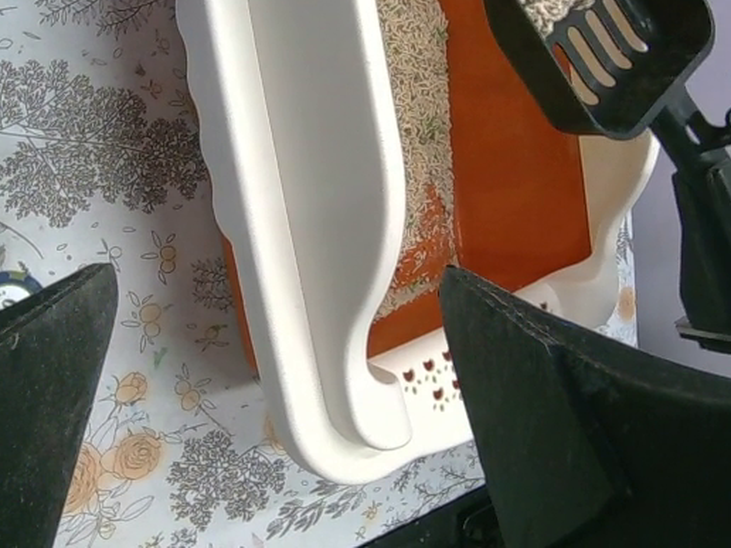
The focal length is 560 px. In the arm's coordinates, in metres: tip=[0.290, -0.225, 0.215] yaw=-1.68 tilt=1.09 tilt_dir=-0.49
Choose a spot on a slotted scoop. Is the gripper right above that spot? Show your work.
Slotted scoop: at (614, 65)
Spot straight below the gripper: (80, 269)
Error right in the picture ≈ 0.188 m
Error up in the picture ≈ 0.098 m
Picture right, in the arm's axes = (cos(yaw), sin(yaw)) = (cos(-1.68), sin(-1.68)) = (-0.109, -0.994)
Picture up, in the arm's axes = (-sin(yaw), cos(yaw)) = (0.994, -0.109)
Move = error right · picture right + error up · picture up = 0.188 · (-0.109, -0.994) + 0.098 · (0.994, -0.109) = (0.077, -0.198) m
Goal = tip + move = (0.290, -0.225) + (0.077, -0.198) = (0.367, -0.423) m
Distance to move = √(0.077² + (-0.198)²) = 0.212 m
Lined up (within 0.02 m)? 0.212 ≥ 0.02, so no
